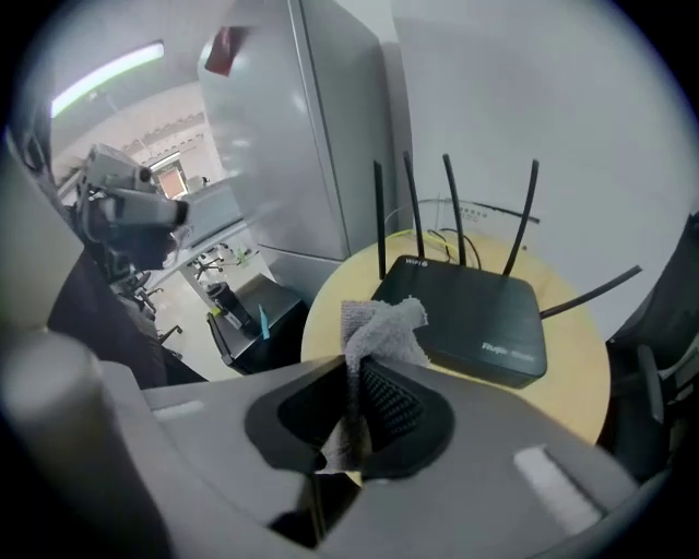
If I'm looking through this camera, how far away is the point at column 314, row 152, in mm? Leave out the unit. 299
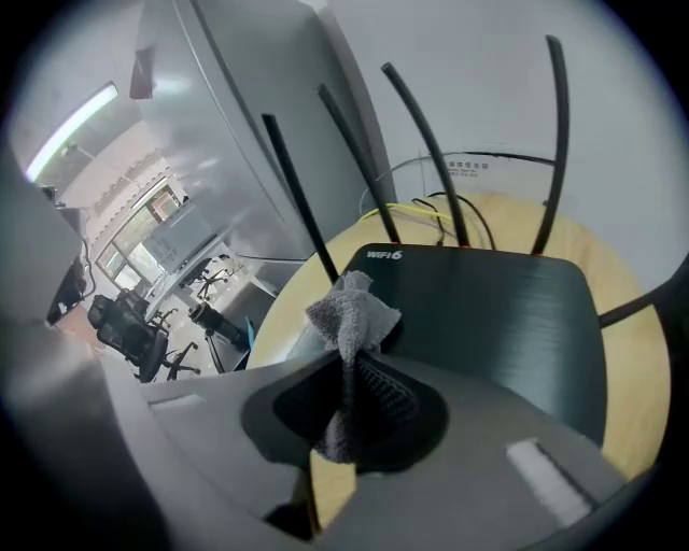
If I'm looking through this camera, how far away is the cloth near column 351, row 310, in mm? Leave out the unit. 108
